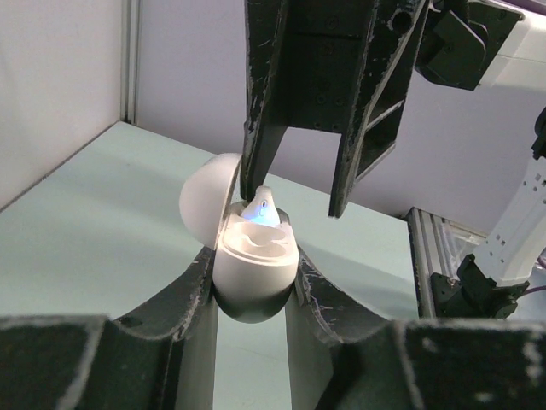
<question>Which is the far one, the spot at pixel x=380, y=37 or the spot at pixel x=188, y=145?</question>
<answer>spot at pixel x=188, y=145</answer>
<question>Which is the far one, the spot at pixel x=414, y=155 or the spot at pixel x=23, y=202?</question>
<answer>spot at pixel x=414, y=155</answer>
<question>Which is the far one, the spot at pixel x=444, y=281 or the spot at pixel x=502, y=184?</question>
<answer>spot at pixel x=502, y=184</answer>
<question>Distance of the spot at pixel x=20, y=26 from the lens? (Unit: cm) A rough figure will do.</question>
<answer>50</answer>
<question>Work out how far the spot at pixel x=188, y=145 is from the spot at pixel x=502, y=184. (Unit: cm) A rough figure will do.</question>
<answer>71</answer>
<question>Please compute the straight-line distance between the spot at pixel x=380, y=37 and the spot at pixel x=20, y=26. (Unit: cm) A rough figure will do.</question>
<answer>56</answer>
<question>how far between the spot at pixel x=444, y=281 and the spot at pixel x=23, y=202
(Unit: cm) A rough figure will do.</question>
<answer>76</answer>
